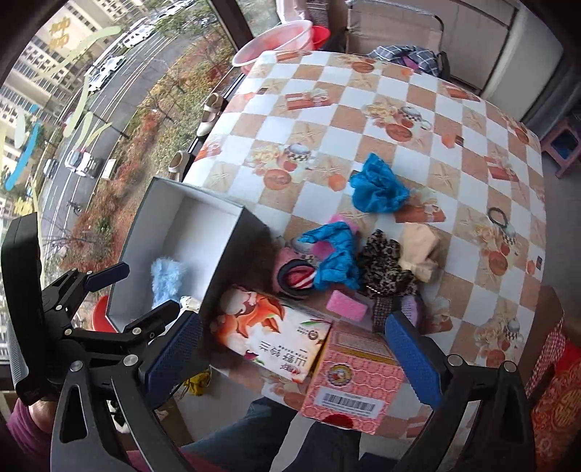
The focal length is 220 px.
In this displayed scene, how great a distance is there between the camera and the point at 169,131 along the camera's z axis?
138.9 centimetres

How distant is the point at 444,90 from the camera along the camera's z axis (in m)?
0.321

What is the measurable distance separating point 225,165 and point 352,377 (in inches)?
16.18

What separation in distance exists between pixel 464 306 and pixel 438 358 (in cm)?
30.8

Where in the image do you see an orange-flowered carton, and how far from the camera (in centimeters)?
[276, 338], 26.9 centimeters

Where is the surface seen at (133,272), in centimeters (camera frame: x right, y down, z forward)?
(-30.6, 4.7, 35.1)

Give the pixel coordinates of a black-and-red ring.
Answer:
(296, 276)

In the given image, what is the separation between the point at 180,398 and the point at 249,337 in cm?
110.7

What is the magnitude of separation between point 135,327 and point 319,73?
56.2cm

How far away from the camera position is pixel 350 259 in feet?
0.862

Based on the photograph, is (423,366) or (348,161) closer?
(423,366)

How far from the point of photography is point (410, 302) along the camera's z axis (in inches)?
10.40

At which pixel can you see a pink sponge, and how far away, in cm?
(347,303), 25.6 cm

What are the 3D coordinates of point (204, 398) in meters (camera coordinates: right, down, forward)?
(-0.452, 0.771, 0.894)

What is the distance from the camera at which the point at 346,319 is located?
31.9 centimetres

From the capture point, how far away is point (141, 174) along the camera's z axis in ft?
4.611

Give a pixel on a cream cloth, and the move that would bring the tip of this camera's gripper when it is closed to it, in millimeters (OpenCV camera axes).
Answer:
[418, 251], offset (164, -33, 133)

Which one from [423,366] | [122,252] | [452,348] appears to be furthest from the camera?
[122,252]

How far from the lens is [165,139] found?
1391 mm

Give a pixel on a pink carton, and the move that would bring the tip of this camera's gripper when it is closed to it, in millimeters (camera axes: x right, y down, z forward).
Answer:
[356, 378], offset (54, 76, 36)

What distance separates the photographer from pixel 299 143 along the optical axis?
15.01 inches

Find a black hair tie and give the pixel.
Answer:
(498, 218)

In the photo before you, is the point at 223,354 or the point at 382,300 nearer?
the point at 382,300
